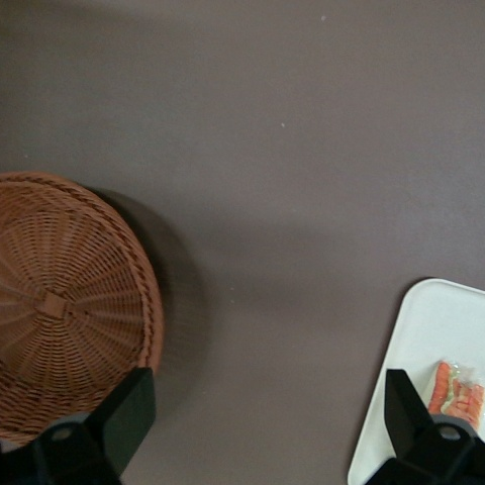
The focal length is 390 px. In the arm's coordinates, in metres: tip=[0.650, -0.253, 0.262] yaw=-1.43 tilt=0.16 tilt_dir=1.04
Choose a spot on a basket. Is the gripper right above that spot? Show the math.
Basket: pixel (62, 308)
Going straight down, the gripper lands at: (320, 281)
Offset right in the image ≈ -0.289 m
Offset up in the image ≈ -0.032 m
Image right, in the arm's axes = (cos(yaw), sin(yaw)) = (cos(-1.43), sin(-1.43)) = (0.140, -0.990)
Image up, in the arm's axes = (-sin(yaw), cos(yaw)) = (0.990, 0.140)
Move = offset right * image right + offset up * image up = -0.289 * (0.140, -0.990) + (-0.032) * (0.990, 0.140) = (-0.072, 0.282) m
Target = tip + move = (0.650, -0.253) + (-0.072, 0.282) = (0.578, 0.029) m
Distance to move = sqrt((-0.072)^2 + 0.282^2) = 0.291 m
Lined up (within 0.02 m)? 0.291 >= 0.02, so no
